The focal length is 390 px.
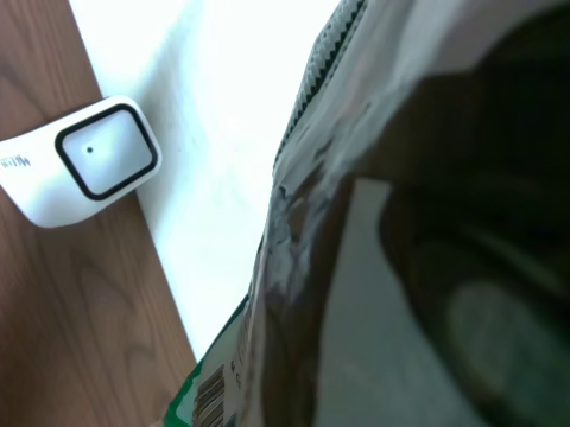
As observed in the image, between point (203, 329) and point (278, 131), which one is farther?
point (203, 329)

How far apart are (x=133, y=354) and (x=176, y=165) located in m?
0.239

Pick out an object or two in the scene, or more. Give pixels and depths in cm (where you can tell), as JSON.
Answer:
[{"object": "small white scanner", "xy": [77, 160], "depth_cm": 35.6}, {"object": "packet", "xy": [322, 237]}]

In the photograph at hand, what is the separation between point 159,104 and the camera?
438 mm

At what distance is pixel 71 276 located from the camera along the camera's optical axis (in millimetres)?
419

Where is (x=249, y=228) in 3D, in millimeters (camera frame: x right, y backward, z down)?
(-40, -453, 17)

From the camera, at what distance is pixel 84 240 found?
1.427 feet

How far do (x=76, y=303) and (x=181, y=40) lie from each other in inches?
11.70

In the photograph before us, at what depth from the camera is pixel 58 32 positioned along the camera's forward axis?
0.419m

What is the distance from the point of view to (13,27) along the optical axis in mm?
379

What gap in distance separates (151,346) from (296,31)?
0.419m

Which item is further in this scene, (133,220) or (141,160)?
(133,220)

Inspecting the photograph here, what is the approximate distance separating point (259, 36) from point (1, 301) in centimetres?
33.7

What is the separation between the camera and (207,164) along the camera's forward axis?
443 millimetres

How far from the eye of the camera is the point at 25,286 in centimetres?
37.7

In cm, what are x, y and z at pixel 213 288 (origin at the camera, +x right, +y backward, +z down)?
(-9.3, -51.2, 9.9)

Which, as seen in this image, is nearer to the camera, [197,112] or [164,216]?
[197,112]

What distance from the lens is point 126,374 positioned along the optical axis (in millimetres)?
475
